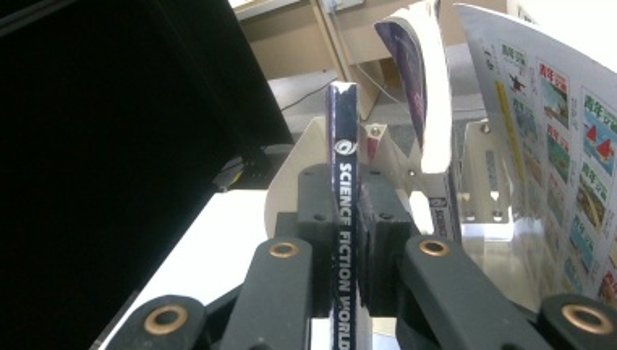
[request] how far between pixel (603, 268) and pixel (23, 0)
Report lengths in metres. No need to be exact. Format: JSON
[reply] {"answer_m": 1.43}
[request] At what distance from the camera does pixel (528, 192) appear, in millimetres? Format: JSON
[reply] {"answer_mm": 261}
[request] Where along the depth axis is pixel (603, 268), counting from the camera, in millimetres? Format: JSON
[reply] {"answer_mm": 159}
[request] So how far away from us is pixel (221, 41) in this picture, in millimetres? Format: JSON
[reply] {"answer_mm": 1387}
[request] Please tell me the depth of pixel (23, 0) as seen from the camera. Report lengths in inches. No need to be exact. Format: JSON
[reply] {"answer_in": 41}
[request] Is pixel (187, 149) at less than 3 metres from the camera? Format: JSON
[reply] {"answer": true}
